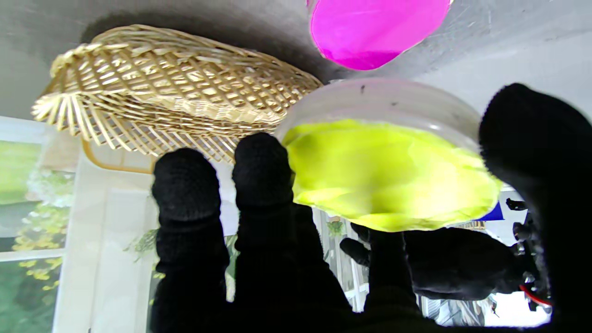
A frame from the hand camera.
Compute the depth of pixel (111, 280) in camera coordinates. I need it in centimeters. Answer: Close to 44.6 centimeters.
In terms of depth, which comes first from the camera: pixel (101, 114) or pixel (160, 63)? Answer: The closer one is pixel (160, 63).
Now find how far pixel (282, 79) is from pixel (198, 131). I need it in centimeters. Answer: About 18.8 centimeters apart.
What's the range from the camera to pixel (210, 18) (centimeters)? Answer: The depth is 20.3 centimeters.
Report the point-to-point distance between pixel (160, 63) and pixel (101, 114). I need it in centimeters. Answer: 14.8 centimeters
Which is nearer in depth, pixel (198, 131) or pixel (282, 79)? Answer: pixel (282, 79)
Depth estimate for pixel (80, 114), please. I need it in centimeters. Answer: Pixel (80, 114) sits about 24.9 centimeters away.
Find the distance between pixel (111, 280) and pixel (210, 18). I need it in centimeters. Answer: About 48.5 centimeters, straight-line.
